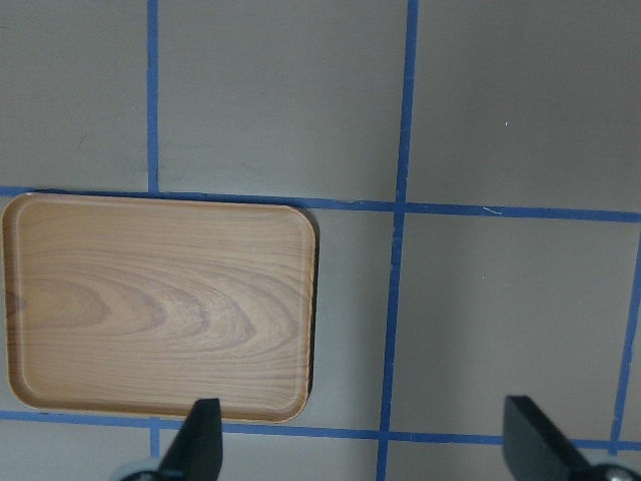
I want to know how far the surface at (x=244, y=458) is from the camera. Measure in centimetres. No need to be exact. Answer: 50 centimetres
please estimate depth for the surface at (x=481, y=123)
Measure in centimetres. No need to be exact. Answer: 45 centimetres
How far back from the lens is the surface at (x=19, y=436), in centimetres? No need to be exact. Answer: 50 centimetres
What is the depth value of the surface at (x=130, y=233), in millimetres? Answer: 464 millimetres
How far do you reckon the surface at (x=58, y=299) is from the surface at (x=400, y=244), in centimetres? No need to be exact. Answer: 35 centimetres
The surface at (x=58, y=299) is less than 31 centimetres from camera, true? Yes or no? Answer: no
